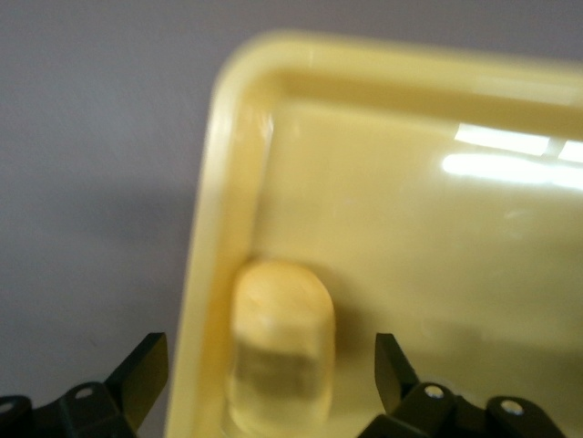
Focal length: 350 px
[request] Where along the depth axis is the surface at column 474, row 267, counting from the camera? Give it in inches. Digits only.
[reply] 7.9
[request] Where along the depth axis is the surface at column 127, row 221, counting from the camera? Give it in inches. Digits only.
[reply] 9.5
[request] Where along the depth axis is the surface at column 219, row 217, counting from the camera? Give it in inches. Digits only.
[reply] 8.1
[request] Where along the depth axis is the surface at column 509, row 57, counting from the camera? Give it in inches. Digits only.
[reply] 7.4
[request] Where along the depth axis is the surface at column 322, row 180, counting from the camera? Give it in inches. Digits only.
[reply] 8.5
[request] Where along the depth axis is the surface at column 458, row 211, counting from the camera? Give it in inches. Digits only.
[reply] 7.9
